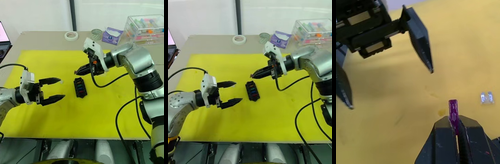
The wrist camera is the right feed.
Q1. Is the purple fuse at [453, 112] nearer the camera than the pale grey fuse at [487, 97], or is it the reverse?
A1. That's the purple fuse.

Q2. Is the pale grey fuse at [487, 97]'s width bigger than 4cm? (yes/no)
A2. No.

